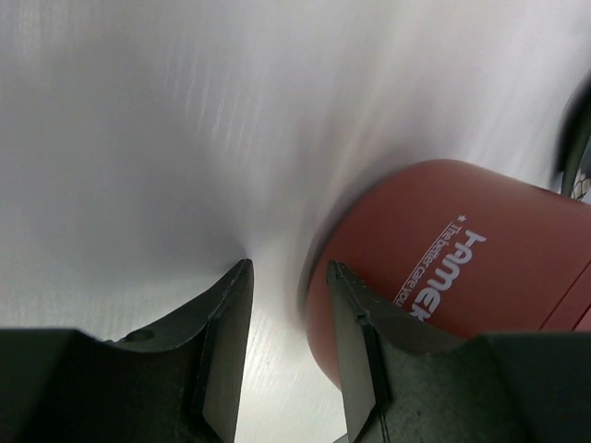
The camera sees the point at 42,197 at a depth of 9.0 centimeters.
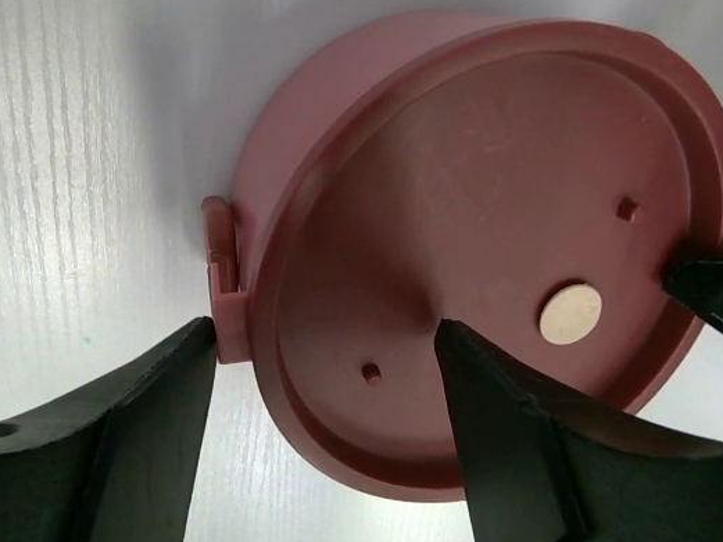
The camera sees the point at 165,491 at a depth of 10.5 centimeters.
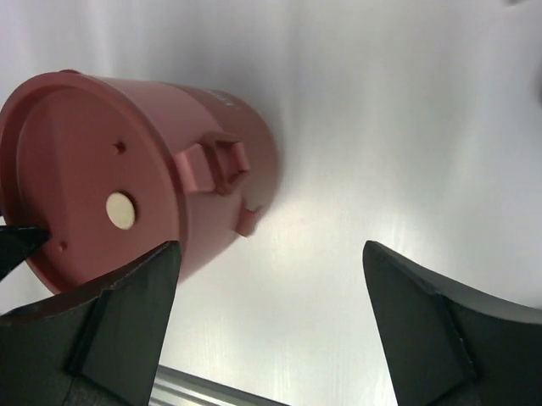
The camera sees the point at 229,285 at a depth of 37.4 centimeters.
